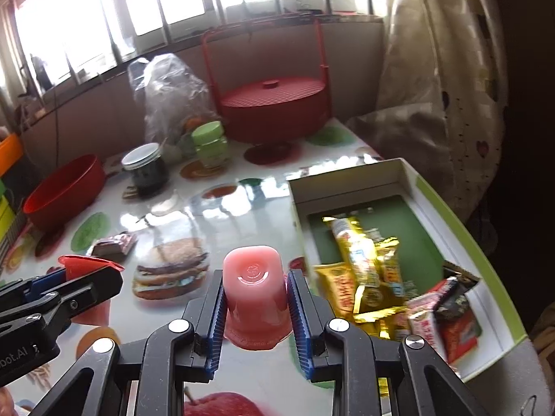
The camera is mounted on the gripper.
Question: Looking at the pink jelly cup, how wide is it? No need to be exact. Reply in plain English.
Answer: Somewhere near 1in.

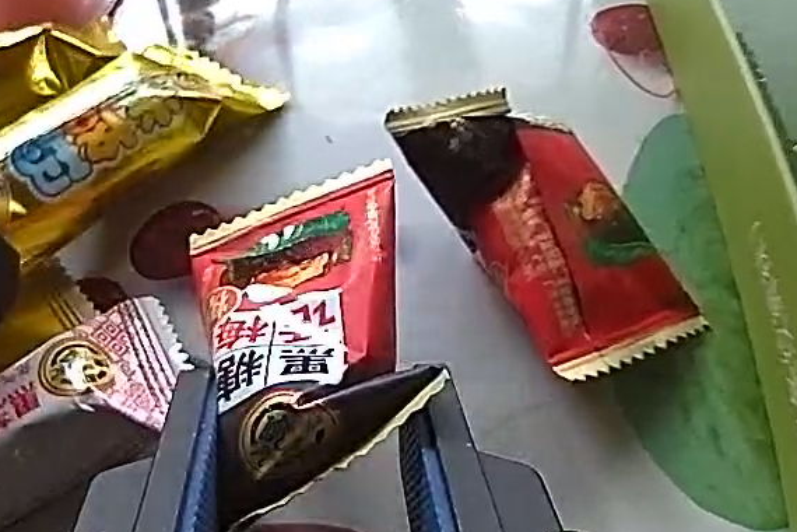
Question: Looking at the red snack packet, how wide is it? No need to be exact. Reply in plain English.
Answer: Somewhere near 1in.

